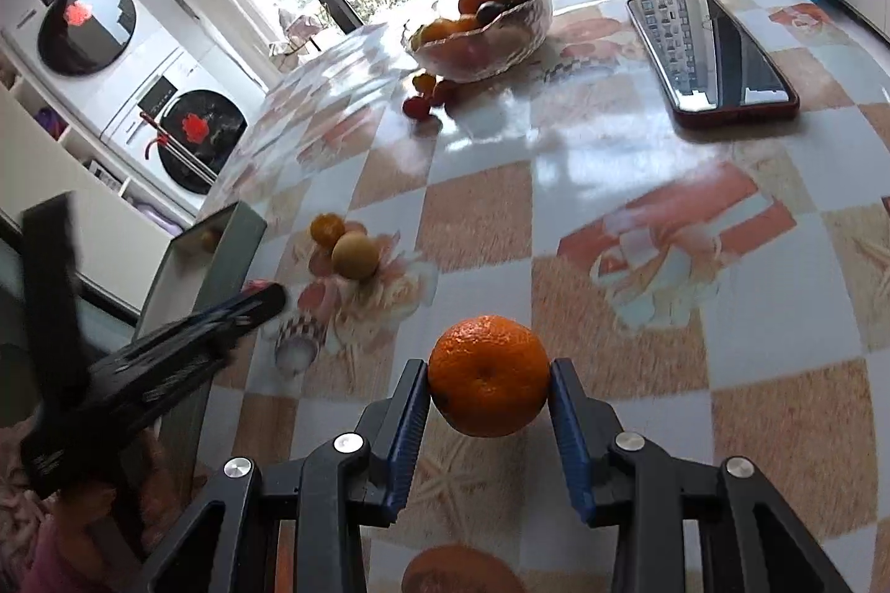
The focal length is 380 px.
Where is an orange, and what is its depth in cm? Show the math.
Location: (488, 376)
Endpoints: (488, 315), (488, 438)
Size in the image = 438 - 315 = 123 px
Actual size: about 3.7 cm
Depth = focal length * actual size / size in the image = 380 * 3.7 / 123 = 11.4 cm
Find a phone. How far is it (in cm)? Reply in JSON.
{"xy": [711, 53], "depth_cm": 16.7}
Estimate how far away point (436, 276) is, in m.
0.18
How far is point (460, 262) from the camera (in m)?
0.18
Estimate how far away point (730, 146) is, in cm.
14.6
